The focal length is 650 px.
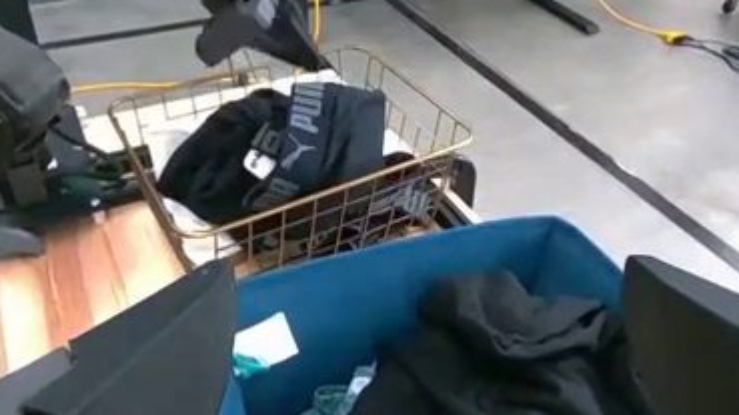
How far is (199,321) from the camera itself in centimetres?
8.8

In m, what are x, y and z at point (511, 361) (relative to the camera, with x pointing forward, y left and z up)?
(0.382, -0.083, -0.089)

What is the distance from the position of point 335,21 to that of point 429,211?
8.429ft

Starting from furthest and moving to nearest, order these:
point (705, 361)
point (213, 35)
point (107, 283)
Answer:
point (107, 283) > point (213, 35) > point (705, 361)

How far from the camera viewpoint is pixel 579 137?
7.826 ft

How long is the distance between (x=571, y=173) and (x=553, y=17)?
134.5cm

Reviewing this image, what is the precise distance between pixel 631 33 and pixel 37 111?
122.32 inches

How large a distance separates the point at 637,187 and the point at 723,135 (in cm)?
58.5

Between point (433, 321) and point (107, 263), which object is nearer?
point (433, 321)

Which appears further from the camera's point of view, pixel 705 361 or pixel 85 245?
pixel 85 245

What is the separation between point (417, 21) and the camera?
3.11 m

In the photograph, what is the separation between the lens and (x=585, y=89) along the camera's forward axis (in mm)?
2677

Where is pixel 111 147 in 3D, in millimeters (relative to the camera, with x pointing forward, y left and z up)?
(754, 300, 71)

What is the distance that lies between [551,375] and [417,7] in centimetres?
305.6

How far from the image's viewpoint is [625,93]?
2664mm

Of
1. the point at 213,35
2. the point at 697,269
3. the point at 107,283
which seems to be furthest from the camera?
the point at 697,269

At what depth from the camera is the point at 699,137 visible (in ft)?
7.99

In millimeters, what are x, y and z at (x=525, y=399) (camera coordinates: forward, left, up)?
(390, -93, -113)

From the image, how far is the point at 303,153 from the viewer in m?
0.57

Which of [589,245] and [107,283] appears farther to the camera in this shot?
[107,283]

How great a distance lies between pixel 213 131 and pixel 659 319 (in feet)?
1.77

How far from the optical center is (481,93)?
260.3 centimetres

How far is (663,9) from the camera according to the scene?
11.007 ft
